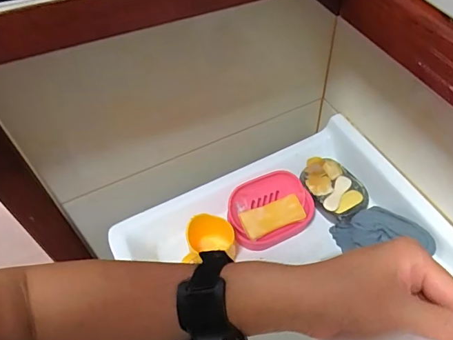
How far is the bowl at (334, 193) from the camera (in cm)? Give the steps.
Edges: (307, 160), (359, 211)
Actual size ≈ 13.9 cm
Size in the image = √((359 − 307)² + (211 − 160)²) = 73 px
Focal length ≈ 410 px
Distance from the camera = focal length × actual size ÷ size in the image = 410 × 13.9 ÷ 73 = 78.1 cm
